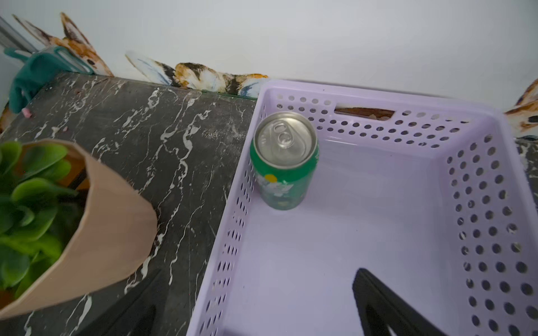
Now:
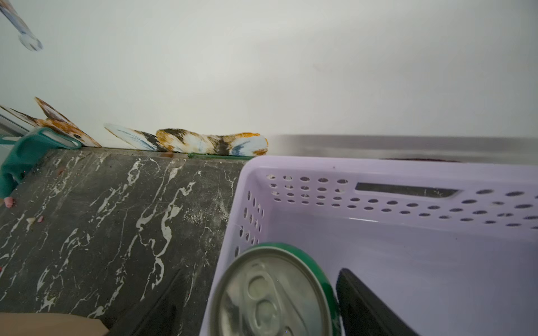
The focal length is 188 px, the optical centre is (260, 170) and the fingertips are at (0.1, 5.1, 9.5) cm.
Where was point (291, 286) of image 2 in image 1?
[297, 127]
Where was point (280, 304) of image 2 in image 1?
[292, 133]
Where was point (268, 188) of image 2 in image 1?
[276, 108]
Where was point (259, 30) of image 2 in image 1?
out of view
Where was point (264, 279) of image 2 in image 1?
[283, 125]
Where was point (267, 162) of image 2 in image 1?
[279, 84]
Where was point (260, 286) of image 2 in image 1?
[281, 127]
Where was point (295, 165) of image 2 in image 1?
[298, 87]
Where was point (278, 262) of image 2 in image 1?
[290, 120]
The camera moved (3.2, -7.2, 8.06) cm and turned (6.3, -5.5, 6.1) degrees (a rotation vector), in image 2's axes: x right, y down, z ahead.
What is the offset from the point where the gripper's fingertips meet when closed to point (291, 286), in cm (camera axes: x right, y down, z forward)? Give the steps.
Same point in image 1: (297, 127)
Lens distortion: small, but non-square pixels can throw off triangulation
Depth by eye: about 8.8 cm
Right of the camera: about 1.4 cm
Down from the camera: about 5.1 cm
From the fingertips = (right, down, depth) - fingertips = (1.4, 5.1, 8.8) - (0.1, 5.1, 9.5) = (1.3, 0.0, -0.7) cm
Between the fingers? yes
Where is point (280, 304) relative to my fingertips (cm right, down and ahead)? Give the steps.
Same point in image 1: (292, 133)
Lens distortion: small, but non-square pixels can throw off triangulation
Depth by eye: about 8.7 cm
Right of the camera: about 0.9 cm
Down from the camera: about 5.7 cm
From the fingertips = (right, down, depth) - fingertips = (0.9, 5.7, 8.7) - (0.1, 5.1, 9.5) = (0.8, 0.6, -0.8) cm
Between the fingers? yes
